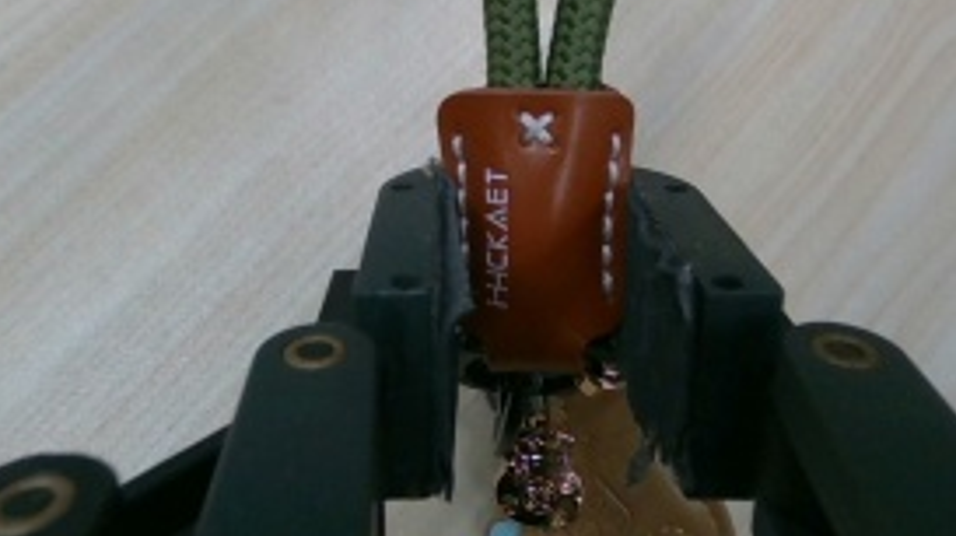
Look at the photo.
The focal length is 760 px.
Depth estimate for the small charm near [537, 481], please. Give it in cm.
10.8 centimetres.
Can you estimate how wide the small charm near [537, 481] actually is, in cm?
1.1 centimetres.
